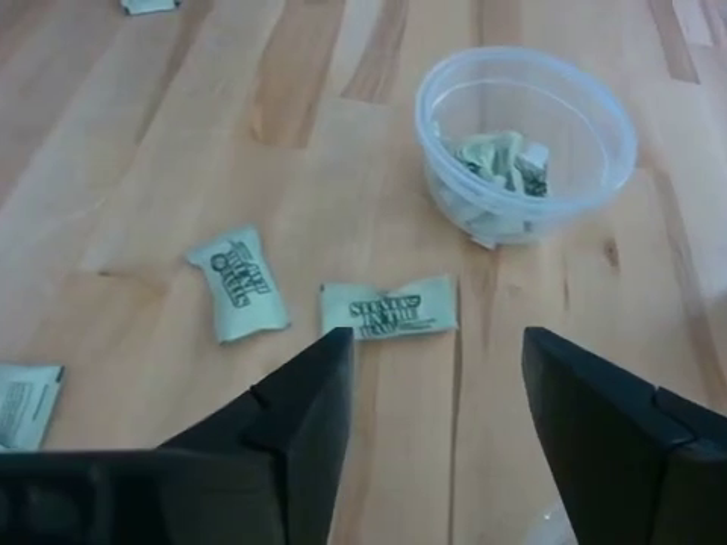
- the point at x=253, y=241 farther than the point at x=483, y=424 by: 4 centimeters.
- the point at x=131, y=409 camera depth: 20 centimeters.
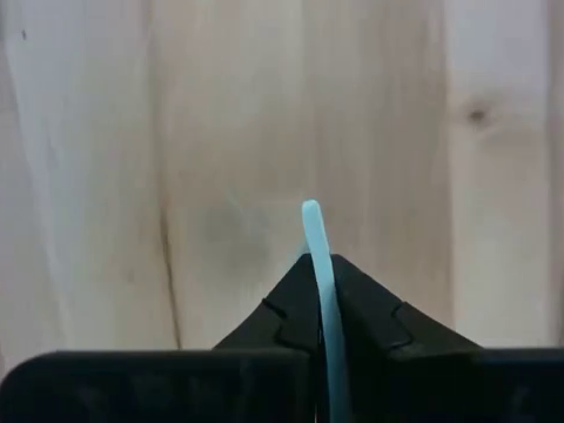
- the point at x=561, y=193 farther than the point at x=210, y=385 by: 9 centimeters.
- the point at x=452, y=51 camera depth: 12 centimeters.
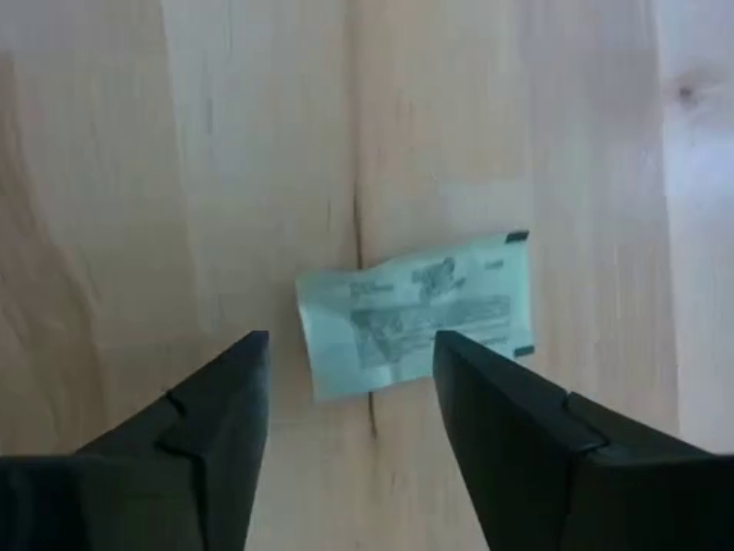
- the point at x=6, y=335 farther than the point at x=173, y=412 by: 3 centimeters.
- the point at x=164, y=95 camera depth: 10 centimeters.
